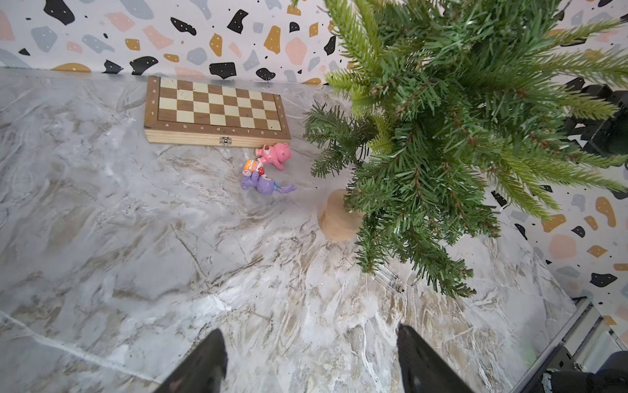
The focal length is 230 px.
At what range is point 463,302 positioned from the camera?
1.435 ft

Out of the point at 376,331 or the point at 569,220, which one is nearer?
the point at 376,331

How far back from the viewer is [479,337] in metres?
0.410

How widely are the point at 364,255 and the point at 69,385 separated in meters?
0.315

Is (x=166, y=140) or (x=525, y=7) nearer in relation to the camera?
(x=525, y=7)

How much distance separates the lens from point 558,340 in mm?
472

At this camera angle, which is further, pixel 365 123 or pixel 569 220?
pixel 569 220

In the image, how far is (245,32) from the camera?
48.9 cm

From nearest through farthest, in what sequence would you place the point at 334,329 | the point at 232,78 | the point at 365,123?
1. the point at 365,123
2. the point at 334,329
3. the point at 232,78

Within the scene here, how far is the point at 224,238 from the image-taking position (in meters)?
0.347

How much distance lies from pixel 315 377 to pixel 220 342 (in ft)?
0.884

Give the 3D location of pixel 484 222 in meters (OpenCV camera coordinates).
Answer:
(0.148, 0.022, 0.202)

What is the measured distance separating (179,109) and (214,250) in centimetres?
23.8

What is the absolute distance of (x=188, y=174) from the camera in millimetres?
380

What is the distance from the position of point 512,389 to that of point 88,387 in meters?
0.601

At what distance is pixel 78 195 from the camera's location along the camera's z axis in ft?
1.022

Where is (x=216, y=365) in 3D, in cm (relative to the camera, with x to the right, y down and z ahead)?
(-3.6, 5.8, 8.3)

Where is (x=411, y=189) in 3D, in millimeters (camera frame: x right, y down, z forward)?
(92, -6, 219)

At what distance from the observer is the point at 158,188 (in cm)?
35.3

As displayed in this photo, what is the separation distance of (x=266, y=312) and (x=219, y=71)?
47.9 cm

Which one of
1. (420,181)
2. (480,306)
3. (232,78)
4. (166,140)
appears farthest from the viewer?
(232,78)

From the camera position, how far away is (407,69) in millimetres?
187

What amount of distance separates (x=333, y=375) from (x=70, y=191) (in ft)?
1.384
